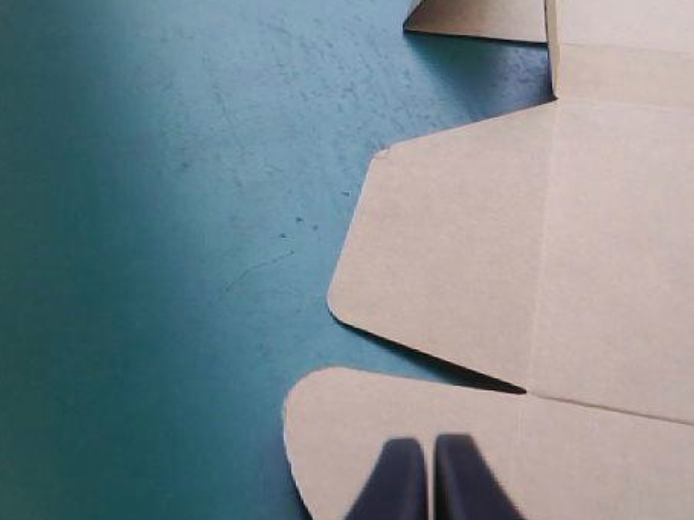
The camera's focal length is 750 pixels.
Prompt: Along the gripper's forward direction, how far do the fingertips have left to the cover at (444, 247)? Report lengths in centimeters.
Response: approx. 25.7 centimeters

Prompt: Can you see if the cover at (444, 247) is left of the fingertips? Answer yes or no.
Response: no

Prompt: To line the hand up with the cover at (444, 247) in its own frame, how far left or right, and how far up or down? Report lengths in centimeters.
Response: right by 1.2 centimeters, down by 3.9 centimeters

